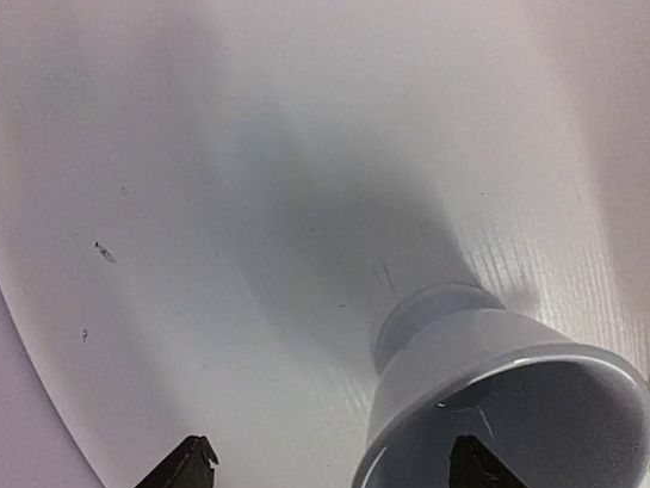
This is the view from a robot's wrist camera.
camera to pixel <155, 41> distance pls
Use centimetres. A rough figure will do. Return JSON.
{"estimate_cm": 17}
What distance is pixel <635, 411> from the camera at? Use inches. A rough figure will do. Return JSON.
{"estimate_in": 3}
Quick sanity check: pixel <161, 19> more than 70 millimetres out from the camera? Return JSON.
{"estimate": true}
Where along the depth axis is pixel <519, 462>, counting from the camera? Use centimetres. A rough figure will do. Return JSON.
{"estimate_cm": 12}
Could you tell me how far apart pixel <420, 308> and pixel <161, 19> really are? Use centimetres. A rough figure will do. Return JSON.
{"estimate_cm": 18}
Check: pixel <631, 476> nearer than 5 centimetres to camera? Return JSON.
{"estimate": false}
